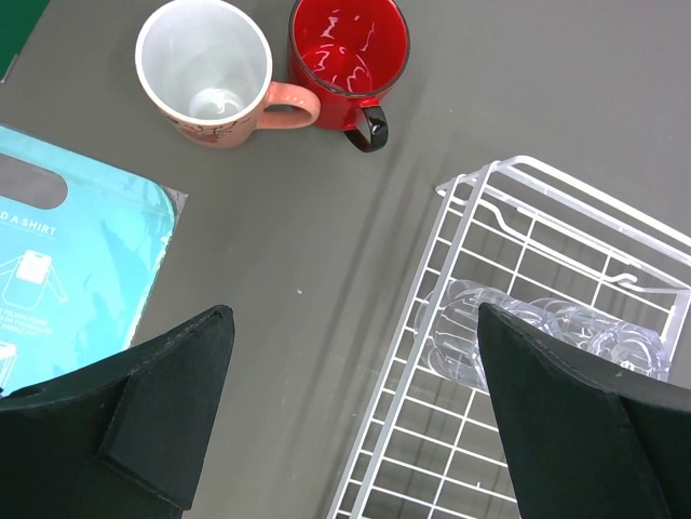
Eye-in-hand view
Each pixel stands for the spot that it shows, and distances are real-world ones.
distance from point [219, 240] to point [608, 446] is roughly 0.329 metres
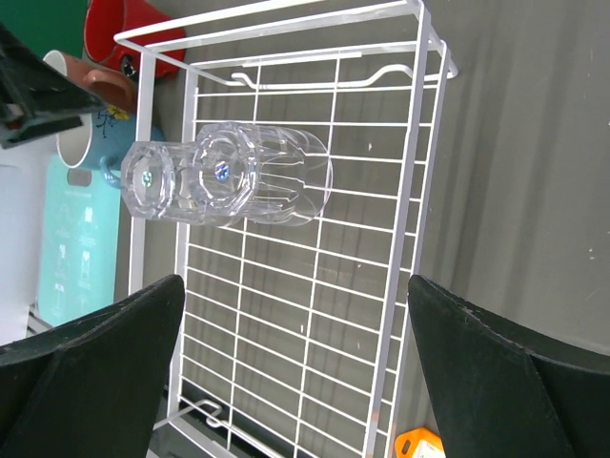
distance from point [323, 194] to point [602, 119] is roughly 0.196 metres
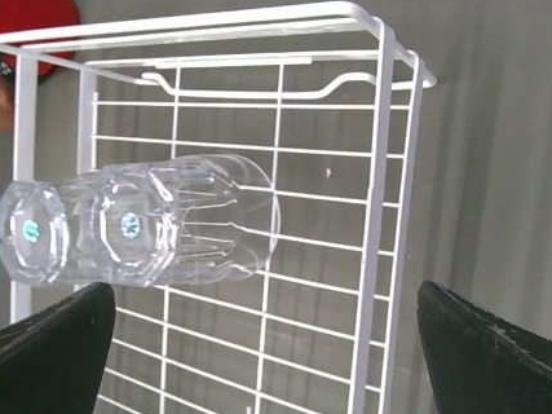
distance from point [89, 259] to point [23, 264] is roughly 0.044 metres
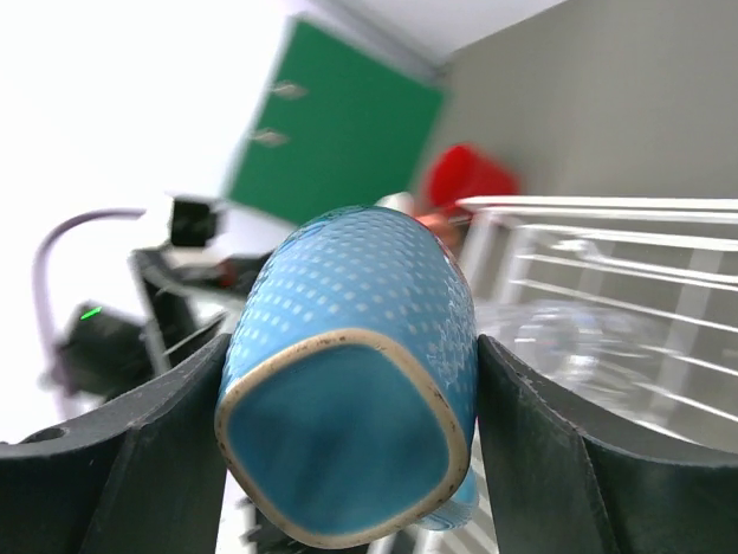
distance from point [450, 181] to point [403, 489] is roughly 0.537 metres
